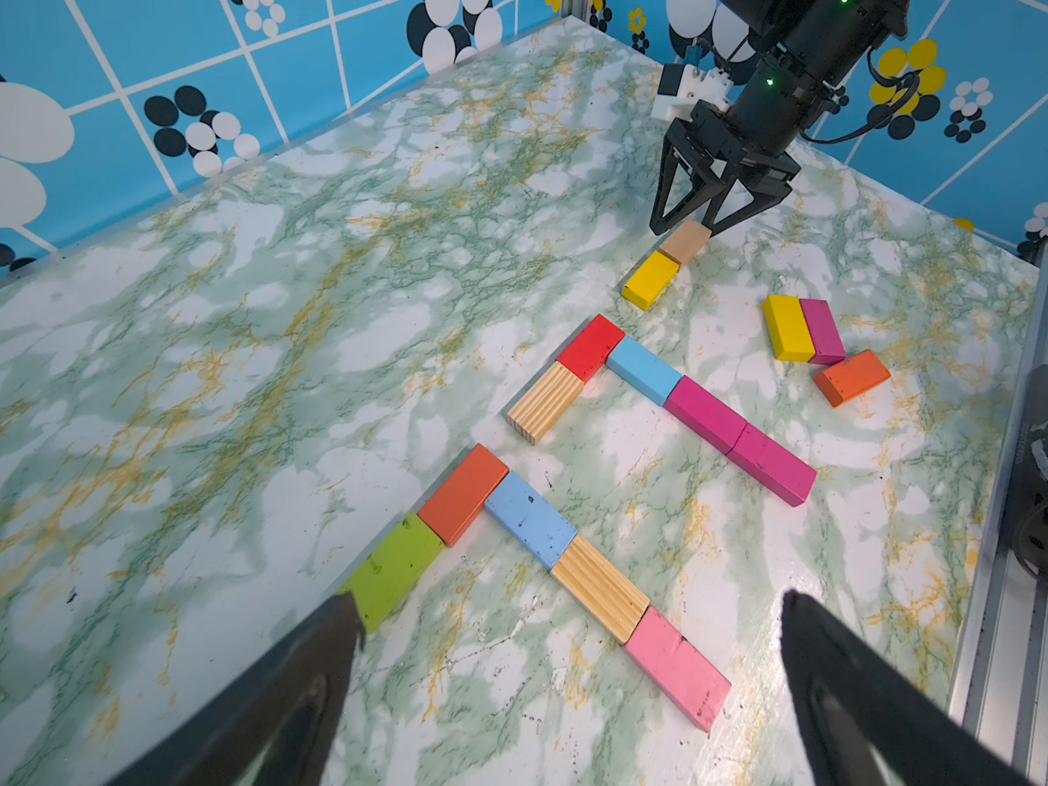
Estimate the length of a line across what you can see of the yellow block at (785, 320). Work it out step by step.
True size ≈ 6.3 cm
Edges: (779, 295), (797, 362)
Size in pixels = √((797 - 779)² + (362 - 295)²) = 69 px
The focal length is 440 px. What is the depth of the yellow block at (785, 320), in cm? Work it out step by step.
Depth = focal length · true size / size in pixels = 440 · 6.3 / 69 = 40.2 cm
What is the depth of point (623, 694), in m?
0.265
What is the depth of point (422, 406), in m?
0.342
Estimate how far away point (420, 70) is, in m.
0.579
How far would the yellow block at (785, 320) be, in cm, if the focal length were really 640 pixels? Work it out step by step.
Depth = focal length · true size / size in pixels = 640 · 6.3 / 69 = 58.4 cm
